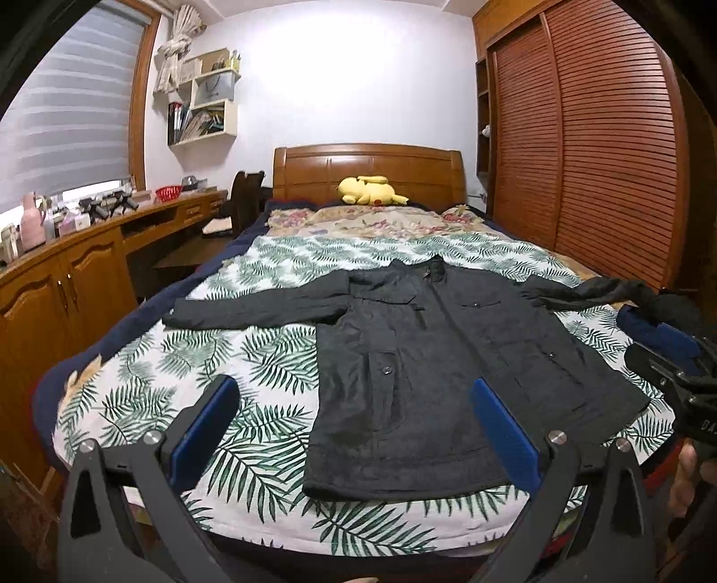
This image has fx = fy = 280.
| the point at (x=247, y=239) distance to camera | 117 centimetres |
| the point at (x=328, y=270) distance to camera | 84 centimetres |
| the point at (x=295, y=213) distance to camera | 165 centimetres |
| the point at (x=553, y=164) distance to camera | 97 centimetres |
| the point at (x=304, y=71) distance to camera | 158 centimetres |
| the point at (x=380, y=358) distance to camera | 42 centimetres |
